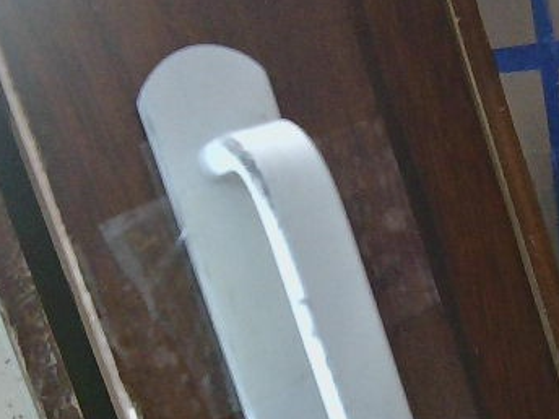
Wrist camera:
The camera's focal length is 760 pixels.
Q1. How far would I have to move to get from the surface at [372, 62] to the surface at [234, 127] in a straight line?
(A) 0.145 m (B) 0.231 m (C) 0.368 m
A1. A

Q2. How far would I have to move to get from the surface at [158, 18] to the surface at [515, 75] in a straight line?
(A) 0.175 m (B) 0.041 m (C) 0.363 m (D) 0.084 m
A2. A

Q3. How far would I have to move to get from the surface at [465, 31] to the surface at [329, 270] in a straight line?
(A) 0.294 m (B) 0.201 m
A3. B

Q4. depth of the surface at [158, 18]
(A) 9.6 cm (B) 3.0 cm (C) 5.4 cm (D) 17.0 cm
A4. D

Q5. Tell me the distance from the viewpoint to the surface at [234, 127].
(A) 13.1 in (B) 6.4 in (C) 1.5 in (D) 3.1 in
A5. B

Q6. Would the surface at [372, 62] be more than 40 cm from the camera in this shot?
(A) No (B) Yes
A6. A

